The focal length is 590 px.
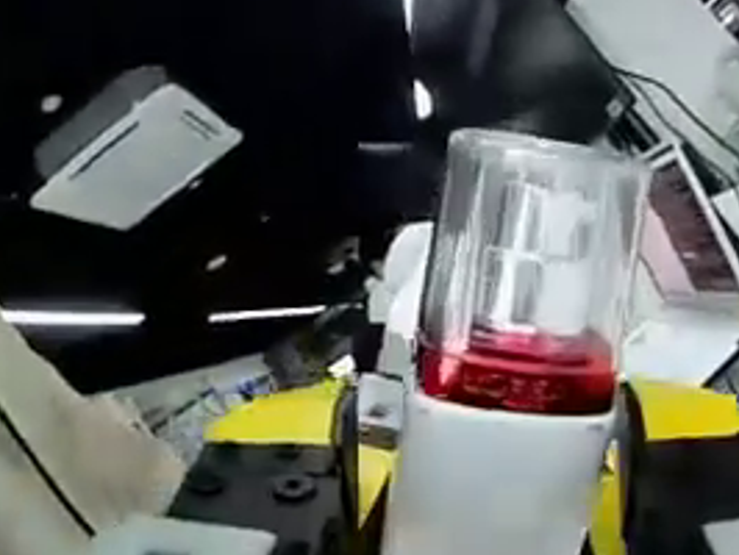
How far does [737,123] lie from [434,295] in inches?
171.35

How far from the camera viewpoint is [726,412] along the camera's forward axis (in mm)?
89

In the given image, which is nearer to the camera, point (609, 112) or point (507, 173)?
point (507, 173)

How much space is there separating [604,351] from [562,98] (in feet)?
1.857

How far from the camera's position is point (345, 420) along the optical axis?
0.348 ft

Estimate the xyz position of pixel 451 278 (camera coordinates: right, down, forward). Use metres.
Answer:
(0.014, 0.000, 0.097)

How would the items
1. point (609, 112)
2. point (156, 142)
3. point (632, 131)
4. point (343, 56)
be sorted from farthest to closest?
point (343, 56), point (156, 142), point (632, 131), point (609, 112)

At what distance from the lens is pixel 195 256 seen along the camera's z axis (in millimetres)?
4899

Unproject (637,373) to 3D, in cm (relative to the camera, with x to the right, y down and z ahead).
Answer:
(38.2, 15.8, 79.7)

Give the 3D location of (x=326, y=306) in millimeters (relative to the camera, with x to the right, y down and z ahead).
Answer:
(-509, 352, 6918)

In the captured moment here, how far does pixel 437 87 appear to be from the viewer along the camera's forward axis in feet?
3.182

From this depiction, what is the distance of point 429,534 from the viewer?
0.329ft

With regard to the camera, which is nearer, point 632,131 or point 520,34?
point 520,34

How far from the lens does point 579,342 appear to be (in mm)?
93

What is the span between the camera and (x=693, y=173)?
611mm

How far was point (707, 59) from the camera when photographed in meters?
3.779

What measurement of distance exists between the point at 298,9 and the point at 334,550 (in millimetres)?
3130

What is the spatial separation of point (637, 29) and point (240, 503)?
487.3 centimetres

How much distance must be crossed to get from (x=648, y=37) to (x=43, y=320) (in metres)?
5.263

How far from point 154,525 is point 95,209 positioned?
3.211 meters

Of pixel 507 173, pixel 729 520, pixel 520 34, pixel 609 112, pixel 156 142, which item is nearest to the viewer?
pixel 729 520

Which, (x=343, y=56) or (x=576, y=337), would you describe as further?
(x=343, y=56)

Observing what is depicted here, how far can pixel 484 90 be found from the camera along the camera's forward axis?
2.569 ft
